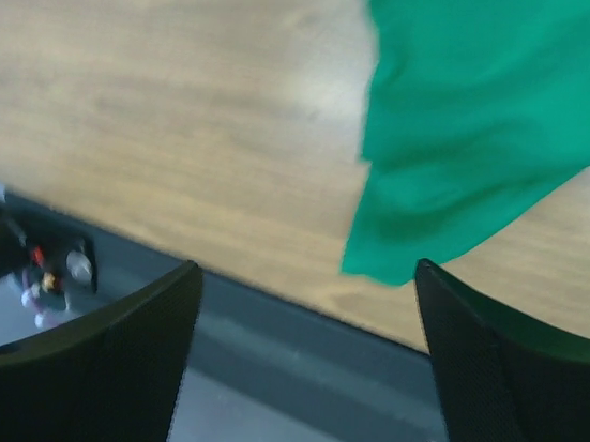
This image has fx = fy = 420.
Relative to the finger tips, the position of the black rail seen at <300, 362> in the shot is lower.
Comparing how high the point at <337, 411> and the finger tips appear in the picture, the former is lower.
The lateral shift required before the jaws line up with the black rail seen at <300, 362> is 1 cm to the left.
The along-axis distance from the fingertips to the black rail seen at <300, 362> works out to 4 cm.
